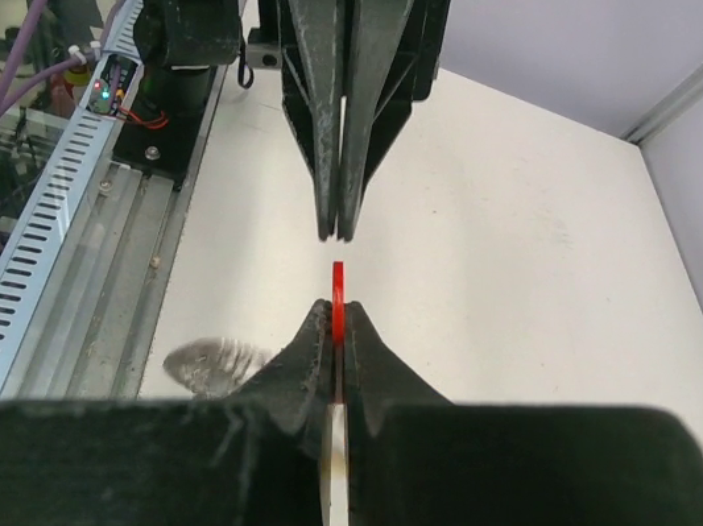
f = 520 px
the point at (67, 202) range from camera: 17.4 in
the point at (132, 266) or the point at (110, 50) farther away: the point at (110, 50)
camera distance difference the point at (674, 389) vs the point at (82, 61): 4.1 in
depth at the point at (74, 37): 21.4 in
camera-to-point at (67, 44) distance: 21.1 in
